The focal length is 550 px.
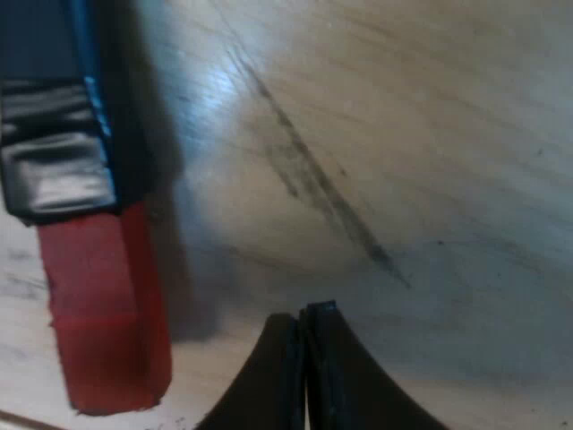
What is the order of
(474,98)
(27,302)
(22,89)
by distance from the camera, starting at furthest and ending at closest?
(27,302)
(474,98)
(22,89)

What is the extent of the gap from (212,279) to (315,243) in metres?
0.029

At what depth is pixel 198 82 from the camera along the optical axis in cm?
13.2

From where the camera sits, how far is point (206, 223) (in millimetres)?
141

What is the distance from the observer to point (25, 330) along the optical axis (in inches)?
5.98

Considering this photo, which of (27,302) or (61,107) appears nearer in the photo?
(61,107)

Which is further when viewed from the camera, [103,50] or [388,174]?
[388,174]

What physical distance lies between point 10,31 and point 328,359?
0.288ft

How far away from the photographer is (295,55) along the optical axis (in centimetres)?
12.9

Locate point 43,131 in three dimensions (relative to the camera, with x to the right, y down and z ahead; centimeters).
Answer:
(-5.0, -1.9, 11.0)

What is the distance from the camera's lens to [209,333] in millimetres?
149

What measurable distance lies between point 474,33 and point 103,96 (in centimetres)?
8.3

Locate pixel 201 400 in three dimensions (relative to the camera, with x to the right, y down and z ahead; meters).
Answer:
(-0.026, 0.050, 0.155)

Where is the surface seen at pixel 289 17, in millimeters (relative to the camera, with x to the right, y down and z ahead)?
(-1, -48, 127)

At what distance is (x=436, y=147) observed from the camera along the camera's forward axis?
0.436 ft

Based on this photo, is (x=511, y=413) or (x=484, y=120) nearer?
(x=484, y=120)

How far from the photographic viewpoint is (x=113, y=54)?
0.395 feet

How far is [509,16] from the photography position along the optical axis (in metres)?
0.125

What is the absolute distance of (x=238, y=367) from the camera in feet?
0.498

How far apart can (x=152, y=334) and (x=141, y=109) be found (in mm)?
54

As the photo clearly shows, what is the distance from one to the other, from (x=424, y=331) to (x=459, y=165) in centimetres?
4.5

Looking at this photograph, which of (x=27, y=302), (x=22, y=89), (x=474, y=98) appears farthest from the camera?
(x=27, y=302)
